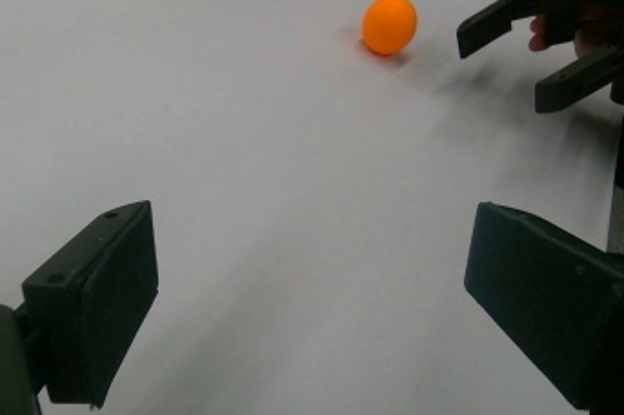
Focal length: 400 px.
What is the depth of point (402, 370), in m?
0.16
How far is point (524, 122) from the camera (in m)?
0.29
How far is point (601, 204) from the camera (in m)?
0.26
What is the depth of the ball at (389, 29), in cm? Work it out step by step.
Real span ≈ 3.8 cm
Opposite edges: (362, 29), (415, 29)
Span in the image = 415 − 362 = 53 px
Distance from the camera = focal length × real span ÷ span in the image = 400 × 3.8 ÷ 53 = 28.7 cm
